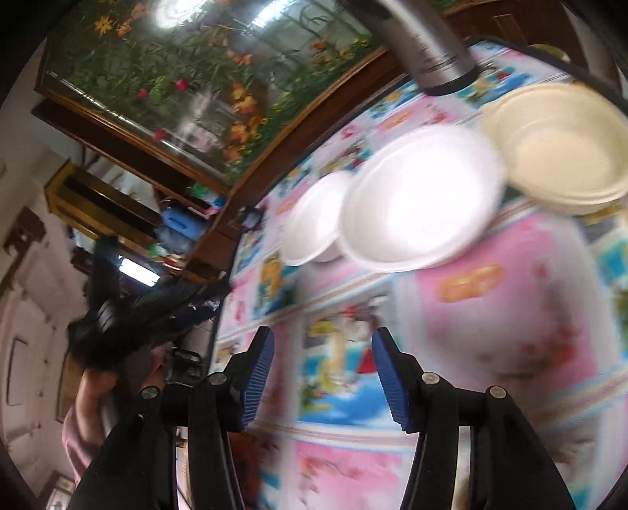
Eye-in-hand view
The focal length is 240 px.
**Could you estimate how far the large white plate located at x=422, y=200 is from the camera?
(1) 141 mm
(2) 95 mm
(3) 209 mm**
(3) 209 mm

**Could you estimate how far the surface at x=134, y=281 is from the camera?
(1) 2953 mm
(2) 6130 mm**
(1) 2953 mm

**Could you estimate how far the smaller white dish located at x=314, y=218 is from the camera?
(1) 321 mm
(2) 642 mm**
(1) 321 mm

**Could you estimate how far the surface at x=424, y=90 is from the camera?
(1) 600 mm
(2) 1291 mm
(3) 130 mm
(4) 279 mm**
(4) 279 mm

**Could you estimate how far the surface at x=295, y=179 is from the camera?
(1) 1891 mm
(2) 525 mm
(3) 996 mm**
(2) 525 mm

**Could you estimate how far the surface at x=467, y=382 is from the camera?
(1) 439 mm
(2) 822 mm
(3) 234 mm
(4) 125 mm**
(4) 125 mm

